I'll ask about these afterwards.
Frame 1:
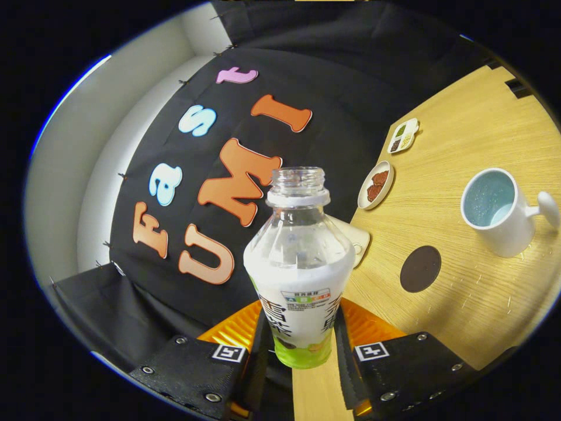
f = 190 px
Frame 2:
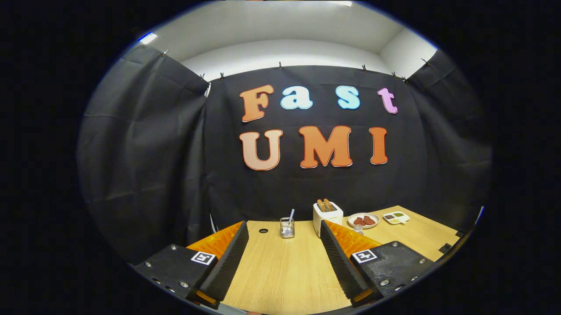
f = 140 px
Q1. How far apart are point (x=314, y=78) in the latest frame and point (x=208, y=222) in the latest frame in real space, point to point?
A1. about 1480 millimeters

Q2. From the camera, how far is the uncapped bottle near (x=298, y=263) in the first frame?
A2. about 81 millimeters

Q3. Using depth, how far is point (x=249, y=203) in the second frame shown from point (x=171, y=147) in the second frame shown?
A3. about 649 millimeters

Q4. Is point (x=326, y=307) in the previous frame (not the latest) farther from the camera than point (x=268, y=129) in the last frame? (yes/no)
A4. no

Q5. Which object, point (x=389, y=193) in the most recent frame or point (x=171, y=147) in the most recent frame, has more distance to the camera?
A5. point (x=389, y=193) in the most recent frame

